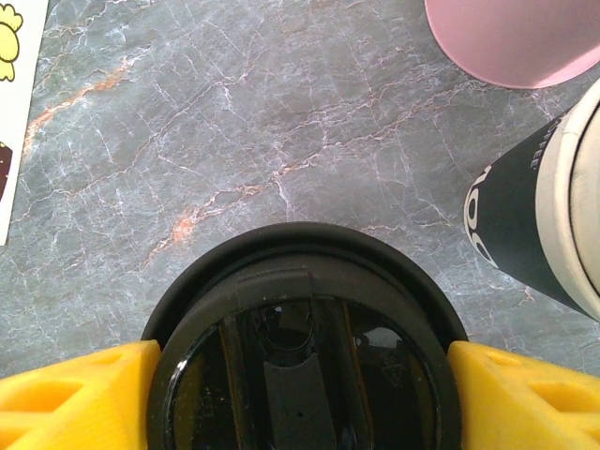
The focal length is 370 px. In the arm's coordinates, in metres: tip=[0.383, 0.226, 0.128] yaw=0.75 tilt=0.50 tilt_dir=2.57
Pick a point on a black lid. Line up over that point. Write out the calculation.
Black lid: pixel (303, 342)
Going straight down, the gripper lands at: (305, 359)
Error right in the picture ≈ 0.000 m
Error up in the picture ≈ 0.006 m
Picture right, in the arm's axes = (cos(yaw), sin(yaw)) = (cos(0.75), sin(0.75)) = (0.732, 0.682)
Picture up, in the arm's axes = (-sin(yaw), cos(yaw)) = (-0.682, 0.732)
Move = error right * picture right + error up * picture up = 0.000 * (0.732, 0.682) + 0.006 * (-0.682, 0.732) = (-0.004, 0.004) m
Goal = tip + move = (0.383, 0.226) + (-0.004, 0.004) = (0.379, 0.230) m
Length of the move = sqrt((-0.004)^2 + 0.004^2) = 0.006 m
Already lined up (within 0.02 m)? 0.006 < 0.02, so yes
